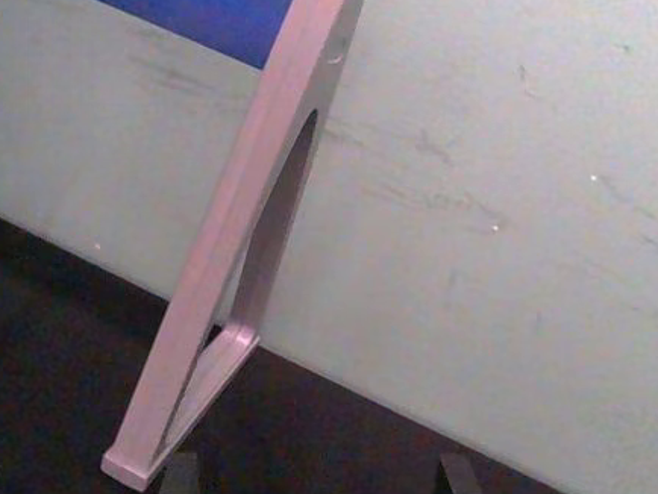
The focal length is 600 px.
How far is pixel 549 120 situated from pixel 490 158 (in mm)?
39

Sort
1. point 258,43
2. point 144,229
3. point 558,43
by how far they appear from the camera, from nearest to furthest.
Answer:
1. point 258,43
2. point 558,43
3. point 144,229

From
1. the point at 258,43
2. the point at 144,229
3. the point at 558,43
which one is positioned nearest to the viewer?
the point at 258,43

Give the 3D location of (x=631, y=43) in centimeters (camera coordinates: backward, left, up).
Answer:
(-34.8, -16.7, 11.3)

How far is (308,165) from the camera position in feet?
1.124

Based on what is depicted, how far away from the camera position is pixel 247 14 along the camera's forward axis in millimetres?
264

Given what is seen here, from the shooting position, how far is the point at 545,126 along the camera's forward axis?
0.369m

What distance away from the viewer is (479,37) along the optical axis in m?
0.363

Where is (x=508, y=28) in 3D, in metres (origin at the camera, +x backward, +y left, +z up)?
(-0.358, -0.103, 0.126)

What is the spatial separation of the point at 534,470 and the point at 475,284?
0.492ft

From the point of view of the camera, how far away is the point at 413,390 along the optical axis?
436mm

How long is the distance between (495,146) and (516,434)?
20.5 cm

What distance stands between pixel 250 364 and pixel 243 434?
0.240ft

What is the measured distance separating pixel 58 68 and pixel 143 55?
2.73 inches

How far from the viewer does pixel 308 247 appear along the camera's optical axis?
0.421 m

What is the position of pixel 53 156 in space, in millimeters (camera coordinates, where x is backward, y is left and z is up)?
(-446, 210, 69)

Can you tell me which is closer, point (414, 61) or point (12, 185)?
point (414, 61)

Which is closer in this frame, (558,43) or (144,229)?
(558,43)

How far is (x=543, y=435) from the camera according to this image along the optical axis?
0.426m

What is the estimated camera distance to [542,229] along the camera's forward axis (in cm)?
38.7

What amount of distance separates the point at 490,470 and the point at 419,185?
0.206 m

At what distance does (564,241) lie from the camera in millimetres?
386
